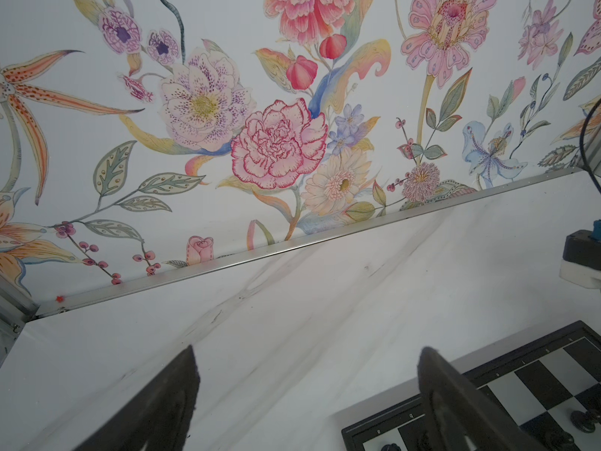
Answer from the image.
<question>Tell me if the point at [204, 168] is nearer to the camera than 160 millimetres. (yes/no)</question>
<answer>No.</answer>
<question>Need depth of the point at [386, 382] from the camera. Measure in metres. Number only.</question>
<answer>0.290</answer>
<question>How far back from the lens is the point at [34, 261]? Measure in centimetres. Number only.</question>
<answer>39.0</answer>
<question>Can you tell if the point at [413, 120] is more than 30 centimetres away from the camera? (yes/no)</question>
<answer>Yes.</answer>
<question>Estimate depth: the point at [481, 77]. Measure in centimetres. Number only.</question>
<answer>42.8</answer>
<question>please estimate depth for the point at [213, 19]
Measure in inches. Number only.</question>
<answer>11.4</answer>
